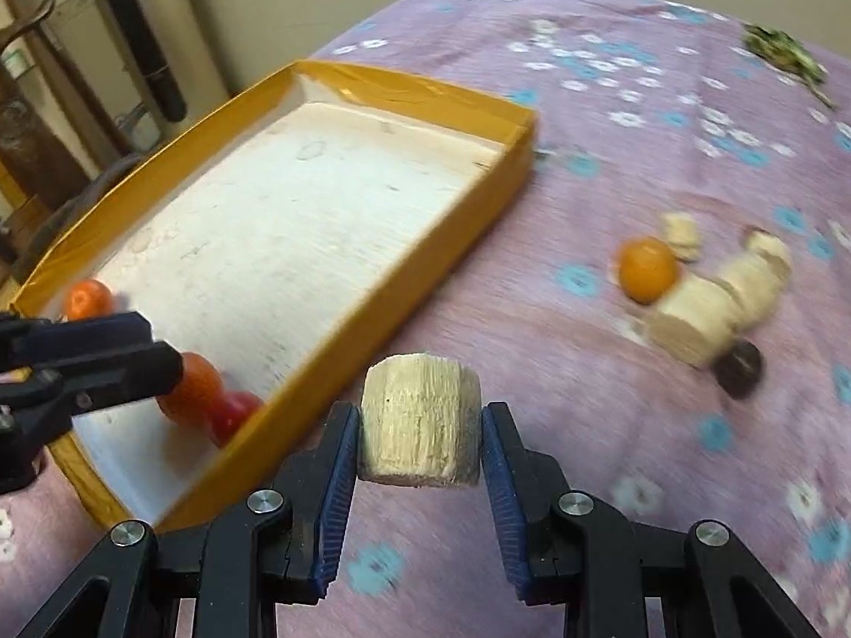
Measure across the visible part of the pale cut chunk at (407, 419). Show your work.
Physical size ≈ 2.9 cm
Edges: (360, 419), (480, 421)
Size in pixels = √((480 − 360)² + (421 − 419)²) = 120 px
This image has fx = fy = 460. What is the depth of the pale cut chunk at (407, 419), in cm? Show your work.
Distance from the camera = focal length × physical size ÷ size in pixels = 460 × 2.9 ÷ 120 = 11.1 cm
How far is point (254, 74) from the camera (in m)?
1.801
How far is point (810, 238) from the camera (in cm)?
20.8
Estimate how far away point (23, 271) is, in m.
0.618
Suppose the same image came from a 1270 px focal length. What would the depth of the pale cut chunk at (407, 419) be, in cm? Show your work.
Distance from the camera = focal length × physical size ÷ size in pixels = 1270 × 2.9 ÷ 120 = 30.7 cm
